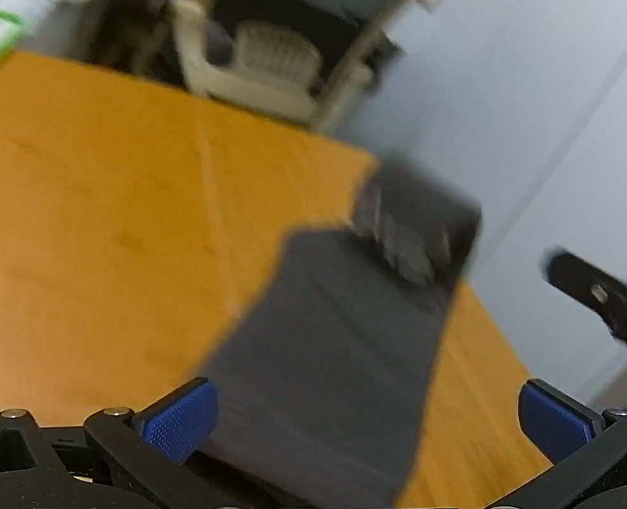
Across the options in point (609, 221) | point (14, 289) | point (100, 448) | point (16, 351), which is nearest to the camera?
point (100, 448)

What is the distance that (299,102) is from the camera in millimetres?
974

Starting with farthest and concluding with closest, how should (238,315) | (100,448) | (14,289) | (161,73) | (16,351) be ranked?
(161,73)
(238,315)
(14,289)
(16,351)
(100,448)

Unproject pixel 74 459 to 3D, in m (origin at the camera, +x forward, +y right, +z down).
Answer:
(0.085, -0.052, 0.043)

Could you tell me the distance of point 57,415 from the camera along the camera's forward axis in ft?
0.513

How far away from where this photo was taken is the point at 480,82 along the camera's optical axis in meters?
1.058

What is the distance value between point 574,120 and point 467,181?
1.000 ft

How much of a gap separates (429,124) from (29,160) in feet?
3.624

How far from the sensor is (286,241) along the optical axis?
324mm

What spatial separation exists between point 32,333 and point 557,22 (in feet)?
3.603

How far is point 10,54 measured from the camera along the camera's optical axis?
36.4cm

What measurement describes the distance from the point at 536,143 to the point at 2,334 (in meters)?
0.957

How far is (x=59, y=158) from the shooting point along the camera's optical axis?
0.283 metres

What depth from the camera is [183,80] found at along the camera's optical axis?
2.836 feet

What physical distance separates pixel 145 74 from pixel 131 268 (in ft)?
2.666

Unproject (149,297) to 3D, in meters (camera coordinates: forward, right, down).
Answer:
(0.231, -0.084, 0.022)

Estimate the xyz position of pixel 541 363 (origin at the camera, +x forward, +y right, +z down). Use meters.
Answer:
(0.764, 0.408, 0.197)

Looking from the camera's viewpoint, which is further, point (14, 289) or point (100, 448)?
point (14, 289)

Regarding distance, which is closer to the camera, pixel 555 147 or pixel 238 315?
pixel 238 315

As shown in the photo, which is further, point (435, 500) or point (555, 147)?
point (555, 147)

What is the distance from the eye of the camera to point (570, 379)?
0.704 m

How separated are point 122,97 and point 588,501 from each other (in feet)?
1.462

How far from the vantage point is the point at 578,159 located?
0.775 meters
